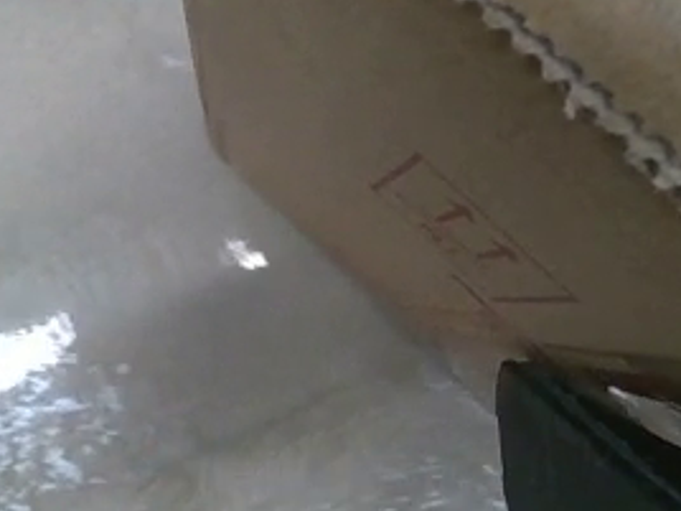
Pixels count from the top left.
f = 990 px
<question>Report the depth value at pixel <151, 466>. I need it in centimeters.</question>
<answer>24.4 centimeters or so.</answer>
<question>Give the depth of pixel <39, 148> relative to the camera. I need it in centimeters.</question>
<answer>It's 24.6 centimeters away.</answer>
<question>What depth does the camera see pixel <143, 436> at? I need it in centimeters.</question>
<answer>Depth: 24.5 centimeters.</answer>
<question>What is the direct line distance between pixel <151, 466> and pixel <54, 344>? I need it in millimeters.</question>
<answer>It comes to 39 millimeters.</answer>
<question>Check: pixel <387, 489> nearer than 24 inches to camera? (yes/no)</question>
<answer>yes</answer>
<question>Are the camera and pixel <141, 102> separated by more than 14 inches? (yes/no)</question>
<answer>no</answer>
